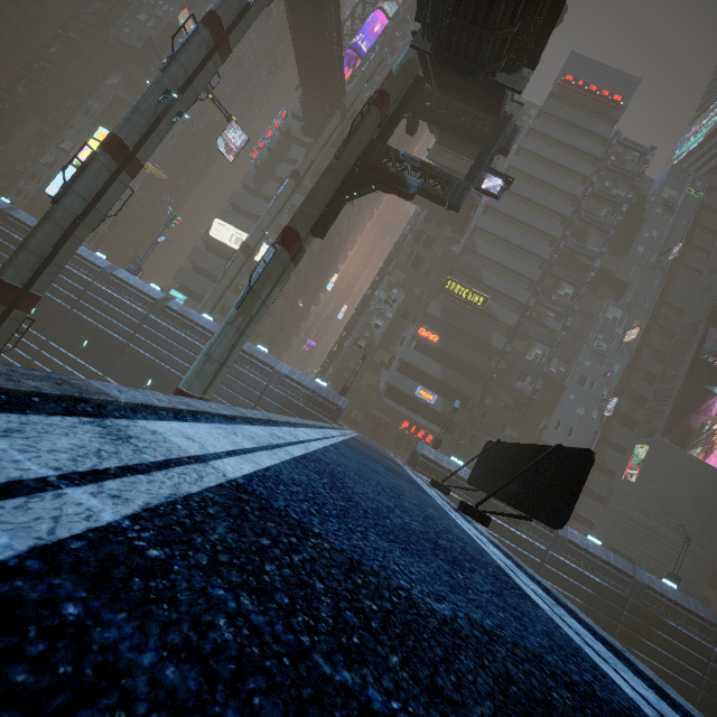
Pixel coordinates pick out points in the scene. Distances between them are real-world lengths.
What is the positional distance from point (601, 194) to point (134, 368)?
53230 mm

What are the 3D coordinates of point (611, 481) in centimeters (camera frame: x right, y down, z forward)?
(2797, 1358, 3969)

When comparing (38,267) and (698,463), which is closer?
(38,267)

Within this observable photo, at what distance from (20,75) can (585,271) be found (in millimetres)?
80866

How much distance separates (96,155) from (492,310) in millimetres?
35318

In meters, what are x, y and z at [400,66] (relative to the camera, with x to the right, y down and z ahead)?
(2.22, -15.39, 18.91)

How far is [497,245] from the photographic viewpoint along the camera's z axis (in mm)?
41125

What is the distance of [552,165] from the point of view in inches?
1693

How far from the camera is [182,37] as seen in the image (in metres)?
49.9

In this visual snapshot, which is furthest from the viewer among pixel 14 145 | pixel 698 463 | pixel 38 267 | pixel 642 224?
pixel 14 145

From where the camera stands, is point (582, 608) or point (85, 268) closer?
point (582, 608)

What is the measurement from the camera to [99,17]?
51.2 m

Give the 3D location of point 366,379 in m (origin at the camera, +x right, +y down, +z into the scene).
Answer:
(0.97, 2.38, 41.19)

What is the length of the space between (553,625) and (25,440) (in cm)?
378

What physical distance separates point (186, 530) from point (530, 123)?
6052 cm

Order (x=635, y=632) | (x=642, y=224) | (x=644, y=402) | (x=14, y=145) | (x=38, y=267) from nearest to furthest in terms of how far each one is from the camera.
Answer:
1. (x=38, y=267)
2. (x=635, y=632)
3. (x=644, y=402)
4. (x=642, y=224)
5. (x=14, y=145)

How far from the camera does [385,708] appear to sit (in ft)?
3.11

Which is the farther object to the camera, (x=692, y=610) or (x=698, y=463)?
(x=698, y=463)

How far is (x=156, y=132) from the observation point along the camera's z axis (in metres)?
20.0

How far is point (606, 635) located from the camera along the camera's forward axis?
3.77m

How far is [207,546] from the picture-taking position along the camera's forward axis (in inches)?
47.7

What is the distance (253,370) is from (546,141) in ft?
145

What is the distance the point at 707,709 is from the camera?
23562 mm
